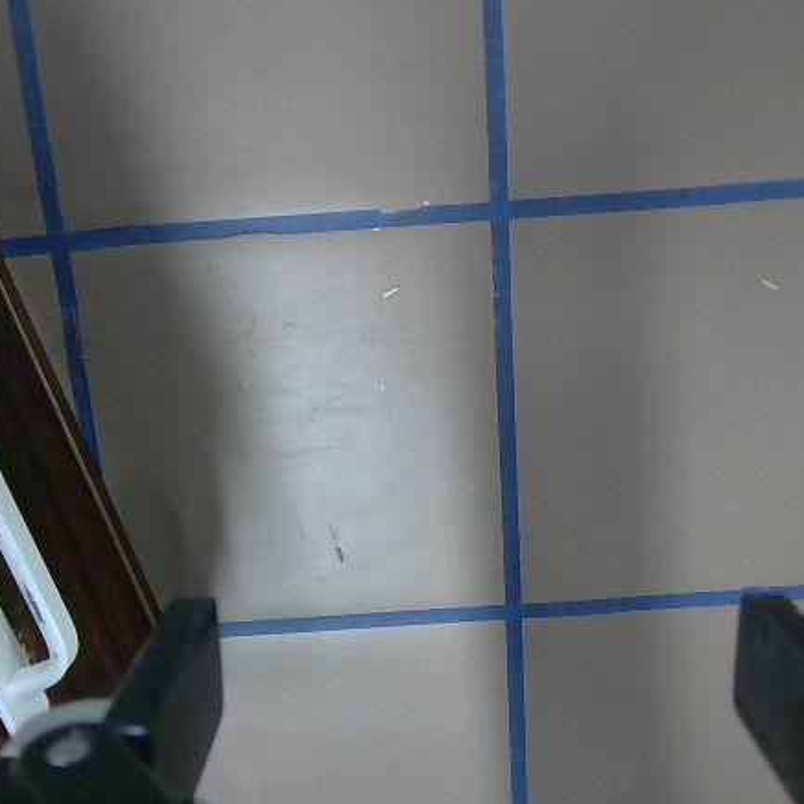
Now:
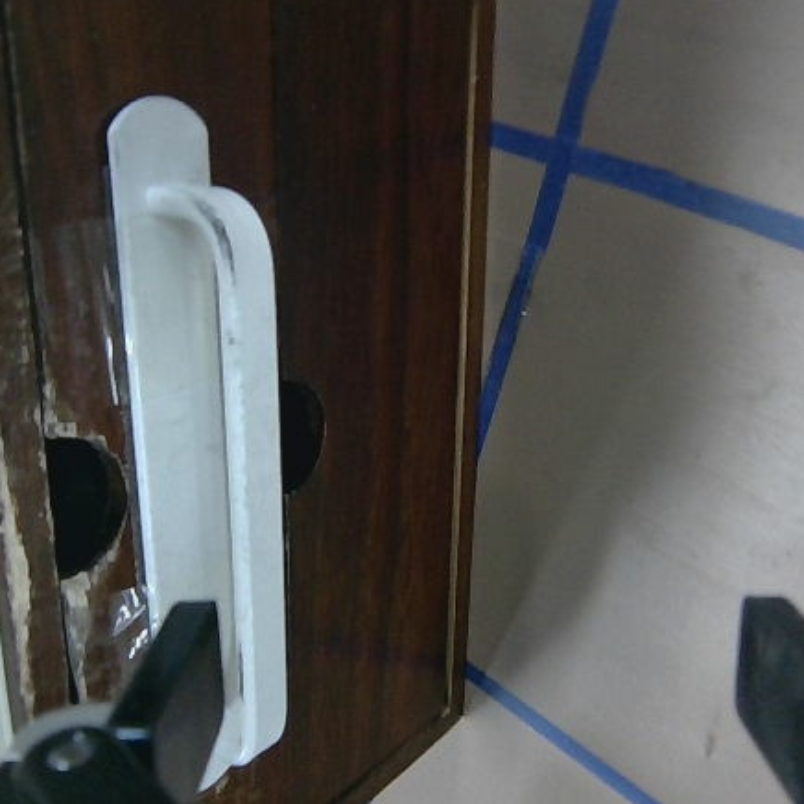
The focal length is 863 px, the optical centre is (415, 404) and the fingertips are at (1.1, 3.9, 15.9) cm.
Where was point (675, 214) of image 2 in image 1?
[148, 248]
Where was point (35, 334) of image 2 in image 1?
out of view
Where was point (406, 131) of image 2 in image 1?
out of view
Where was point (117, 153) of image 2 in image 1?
out of view
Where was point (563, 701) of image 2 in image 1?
[245, 597]
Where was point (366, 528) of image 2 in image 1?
[51, 536]
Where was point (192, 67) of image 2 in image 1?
out of view
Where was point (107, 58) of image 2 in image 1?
out of view
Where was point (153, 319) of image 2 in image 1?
out of view
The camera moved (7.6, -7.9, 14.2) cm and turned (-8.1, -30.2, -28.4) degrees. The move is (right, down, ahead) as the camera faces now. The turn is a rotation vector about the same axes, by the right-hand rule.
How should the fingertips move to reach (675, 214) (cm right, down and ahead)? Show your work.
Same point in image 1: (148, 248)
Lens distortion: small
Corrected for the turn = (148, 248) rotated by (8.1, 30.2, 28.4) degrees = (740, 120)
Shift in y = 120 - 214 = -94 px
Pixels from centre = 120 - 404 = -284 px
Depth = (focal length × move down - pixels from centre × move ahead) / shift = (863 × (-7.9) - (-284) × 14.2) / (-94) = (-6817.7 - (-4032.8)) / (-94) = -2784.9 / (-94) = 29.6 cm
Right of the camera = (x - centre x) × depth / focal length = (675 - 415) × 29.6 / 863 = 8.9 cm
Down from the camera = (y - centre y) × depth / focal length = (214 - 404) × 29.6 / 863 = -6.5 cm
From the fingertips = (right, down, depth) - fingertips = (8.9, -6.5, 29.6) - (1.1, 3.9, 15.9) = (7.8, -10.4, 13.7) cm
Between the fingers? no
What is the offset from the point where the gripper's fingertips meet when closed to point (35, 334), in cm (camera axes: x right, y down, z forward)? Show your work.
Same point in image 1: out of view, so can't triangulate
Depth by eye ≈ 20.3 cm
Right of the camera = (x - centre x) × depth / focal length = (35 - 415) × 20.3 / 863 = -8.9 cm
Down from the camera = (y - centre y) × depth / focal length = (334 - 404) × 20.3 / 863 = -1.6 cm
From the fingertips = (right, down, depth) - fingertips = (-8.9, -1.6, 20.3) - (1.1, 3.9, 15.9) = (-10.0, -5.5, 4.4) cm
Between the fingers? no
